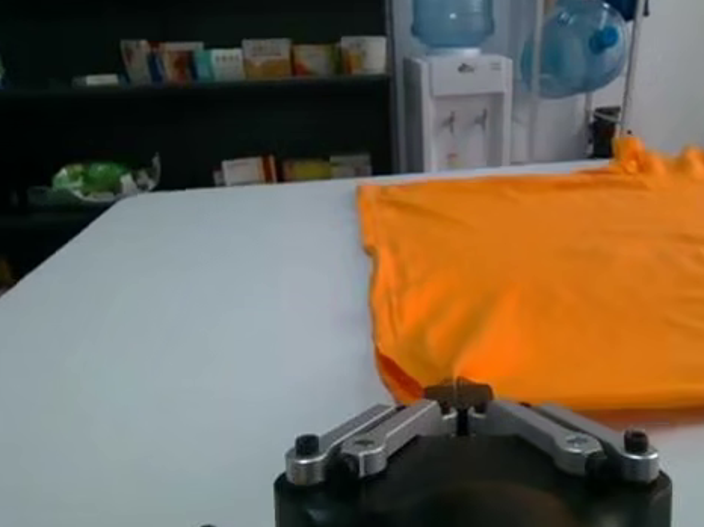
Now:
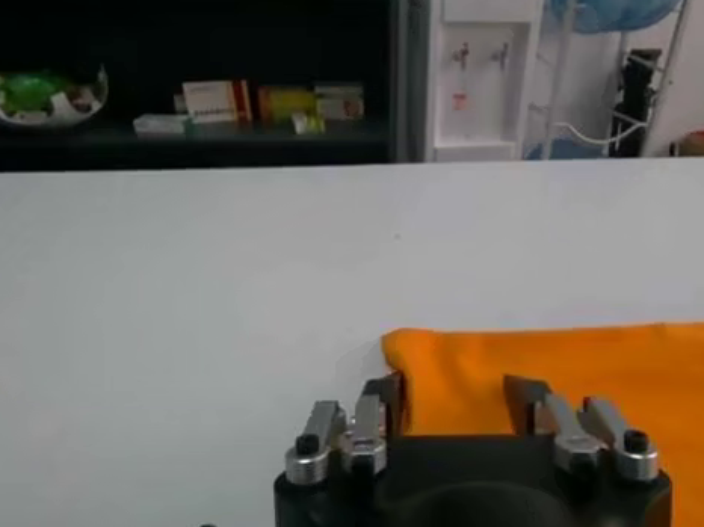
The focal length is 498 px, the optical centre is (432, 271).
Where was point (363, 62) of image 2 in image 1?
[369, 135]
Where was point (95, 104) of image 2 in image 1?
[151, 183]
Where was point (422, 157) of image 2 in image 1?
hidden
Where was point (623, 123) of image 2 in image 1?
hidden
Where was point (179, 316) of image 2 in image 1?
[283, 233]
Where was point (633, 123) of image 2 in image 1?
hidden
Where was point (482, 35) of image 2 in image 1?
[465, 104]
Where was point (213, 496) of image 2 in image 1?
[318, 280]
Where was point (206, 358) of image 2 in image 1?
[302, 245]
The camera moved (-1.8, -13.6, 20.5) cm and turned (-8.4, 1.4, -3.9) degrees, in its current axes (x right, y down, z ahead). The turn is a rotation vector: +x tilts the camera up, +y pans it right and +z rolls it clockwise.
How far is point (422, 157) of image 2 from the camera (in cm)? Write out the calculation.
Same point in image 1: hidden, so can't triangulate
Depth by eye ≈ 144.0 cm
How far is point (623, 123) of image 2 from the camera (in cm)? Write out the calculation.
Same point in image 1: hidden, so can't triangulate
Depth by eye ≈ 173.8 cm
